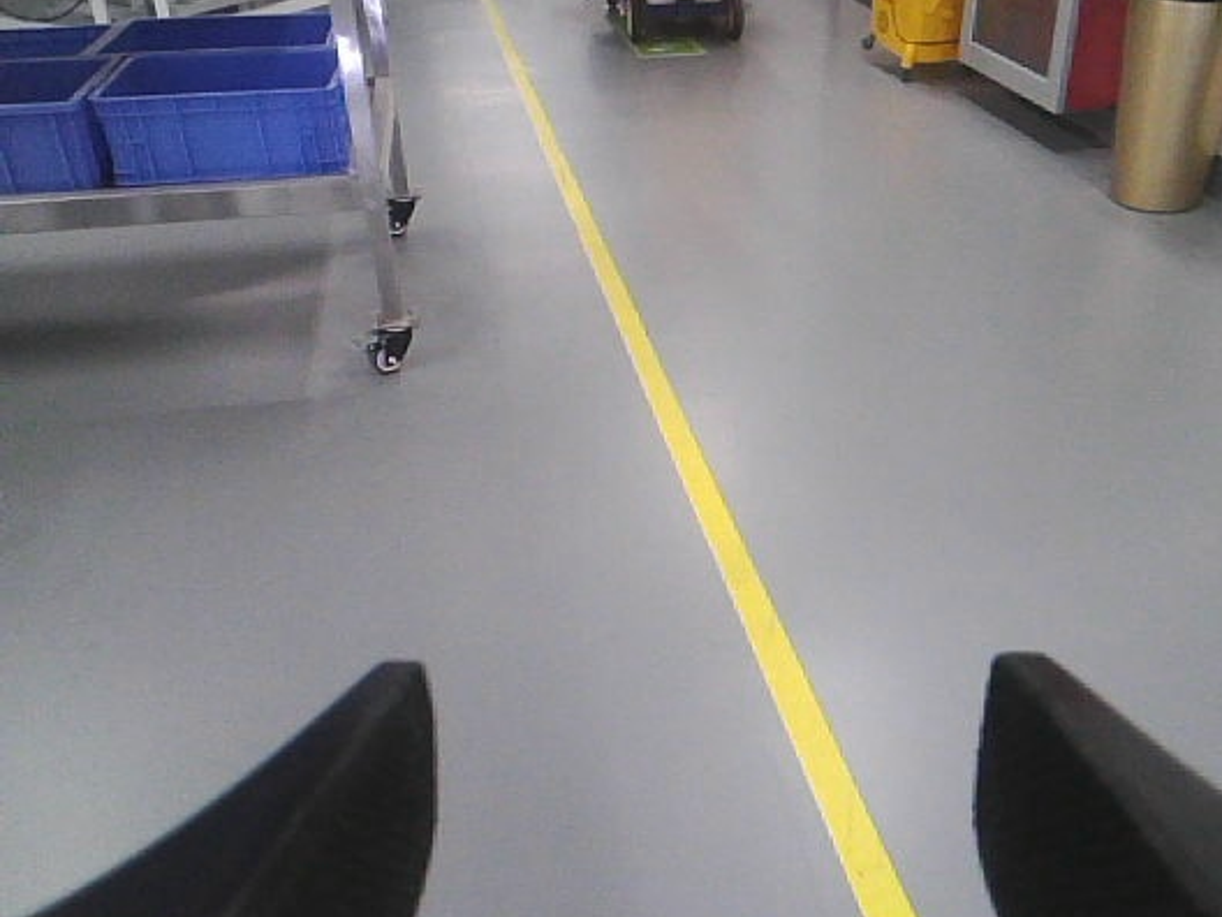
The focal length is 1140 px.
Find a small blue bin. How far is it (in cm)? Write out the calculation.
Pixel: (248, 114)
Opposite edges: (101, 122), (346, 109)
Size in pixels = sqrt((346 - 101)^2 + (122 - 109)^2) = 245 px
Real size ≈ 41.9 cm
Depth = focal length * real size / size in pixels = 1140 * 41.9 / 245 = 195.0 cm
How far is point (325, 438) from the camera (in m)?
2.09
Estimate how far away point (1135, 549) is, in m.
1.82
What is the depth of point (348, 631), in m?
1.64
